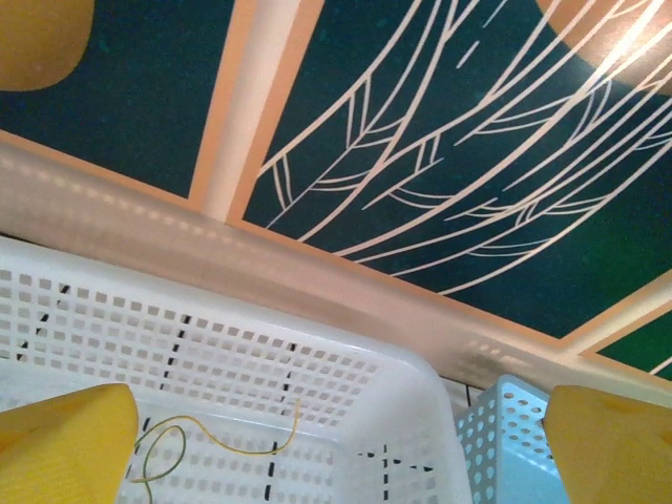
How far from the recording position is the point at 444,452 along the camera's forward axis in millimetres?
271

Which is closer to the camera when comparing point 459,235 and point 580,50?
point 580,50

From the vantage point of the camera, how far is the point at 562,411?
0.290 feet

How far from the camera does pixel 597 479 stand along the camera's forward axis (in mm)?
78

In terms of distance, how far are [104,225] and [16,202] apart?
67 mm

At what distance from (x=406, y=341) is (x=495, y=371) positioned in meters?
0.109

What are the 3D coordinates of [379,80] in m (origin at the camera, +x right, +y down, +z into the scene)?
(0.025, -0.097, 0.231)

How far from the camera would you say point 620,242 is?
11.63 inches

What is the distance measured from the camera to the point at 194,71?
237 millimetres

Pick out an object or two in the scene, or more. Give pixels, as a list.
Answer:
- blue basket [504,432]
- yellowish wire [210,441]

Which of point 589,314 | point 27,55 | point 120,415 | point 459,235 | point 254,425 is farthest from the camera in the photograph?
point 589,314

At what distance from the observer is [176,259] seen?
348mm

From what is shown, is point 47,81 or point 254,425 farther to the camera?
point 254,425

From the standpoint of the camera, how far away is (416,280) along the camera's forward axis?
0.344 meters

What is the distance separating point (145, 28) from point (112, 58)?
0.030m

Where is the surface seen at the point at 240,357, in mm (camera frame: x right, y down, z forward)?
(-67, 74, 298)

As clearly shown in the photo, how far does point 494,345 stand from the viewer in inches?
15.57

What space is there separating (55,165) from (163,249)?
96mm
